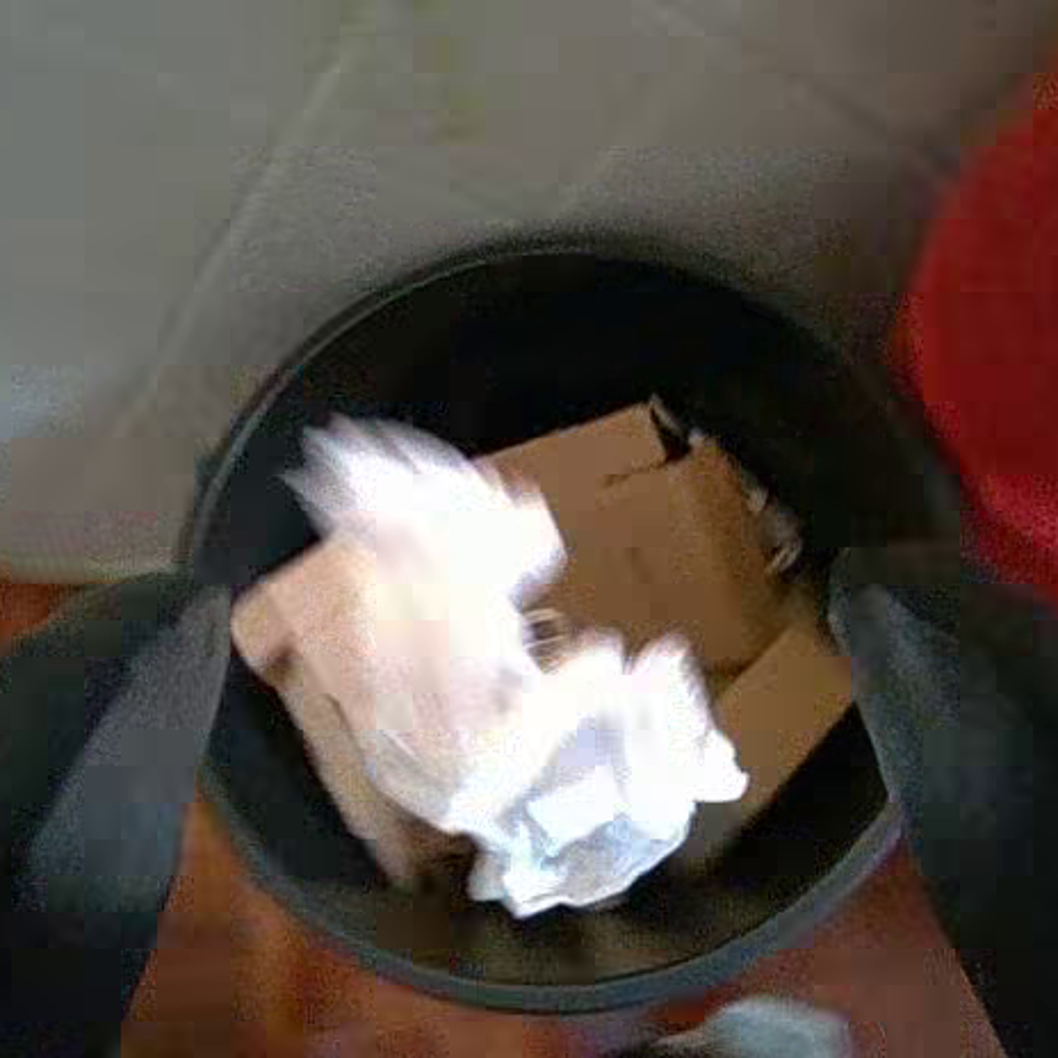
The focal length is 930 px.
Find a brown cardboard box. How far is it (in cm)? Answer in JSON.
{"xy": [783, 705], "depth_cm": 33.3}
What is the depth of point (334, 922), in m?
0.28
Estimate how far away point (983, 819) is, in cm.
7.7
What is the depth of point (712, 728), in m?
0.33
